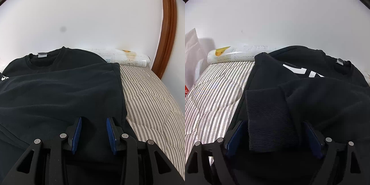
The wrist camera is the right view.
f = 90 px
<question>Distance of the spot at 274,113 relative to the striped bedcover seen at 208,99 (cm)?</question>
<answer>approx. 14.1 cm</answer>
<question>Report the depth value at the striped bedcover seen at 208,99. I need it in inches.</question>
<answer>approx. 5.4 in</answer>
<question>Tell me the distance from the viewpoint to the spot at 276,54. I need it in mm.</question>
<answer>approx. 210 mm</answer>
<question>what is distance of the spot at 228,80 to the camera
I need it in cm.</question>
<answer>approx. 17.9 cm</answer>
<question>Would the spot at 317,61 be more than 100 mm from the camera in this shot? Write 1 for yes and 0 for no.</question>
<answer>1</answer>
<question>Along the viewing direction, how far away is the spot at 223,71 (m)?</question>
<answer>approx. 0.205 m</answer>
